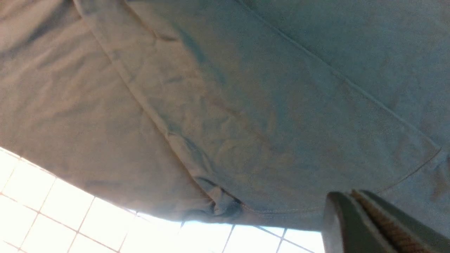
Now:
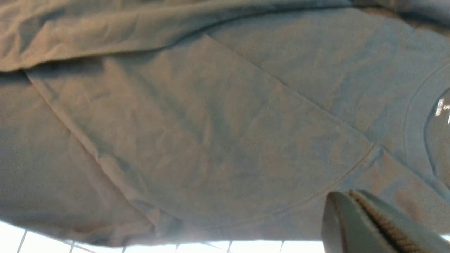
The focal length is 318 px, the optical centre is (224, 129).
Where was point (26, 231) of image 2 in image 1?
[94, 197]
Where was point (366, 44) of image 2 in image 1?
[436, 50]
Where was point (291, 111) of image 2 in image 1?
[356, 108]
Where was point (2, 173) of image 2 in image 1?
[78, 142]
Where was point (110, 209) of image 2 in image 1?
[173, 185]
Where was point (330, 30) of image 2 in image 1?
[401, 33]
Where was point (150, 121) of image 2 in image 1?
[217, 106]
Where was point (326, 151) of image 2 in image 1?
[389, 150]
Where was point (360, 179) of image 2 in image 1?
[423, 182]
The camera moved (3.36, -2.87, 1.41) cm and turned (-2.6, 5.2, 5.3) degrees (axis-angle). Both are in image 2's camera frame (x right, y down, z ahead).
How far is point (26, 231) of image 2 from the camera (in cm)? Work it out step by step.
In image 1: (94, 197)
Lens distortion: small
Without the rotation = (94, 197) rotated by (2.6, -5.2, -5.3) degrees = (67, 198)
Shift in x = 67 - 26 = 41 px
Pixels from centre = 67 - 224 = -157 px
Depth = (focal length * move right - pixels from centre * move ahead) / shift = (318 * 3.36 - (-157) * 1.41) / 41 = (1068.48 - (-221.37)) / 41 = 1289.85 / 41 = 31.5 cm
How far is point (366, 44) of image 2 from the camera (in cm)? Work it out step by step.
In image 1: (436, 50)
Lens distortion: small
Without the rotation = (436, 50) rotated by (2.6, -5.2, -5.3) degrees = (391, 22)
Shift in x = 391 - 366 = 25 px
Pixels from centre = 391 - 224 = 167 px
Depth = (focal length * move right - pixels from centre * move ahead) / shift = (318 * 3.36 - 167 * 1.41) / 25 = (1068.48 - 235.47) / 25 = 833.01 / 25 = 33.3 cm
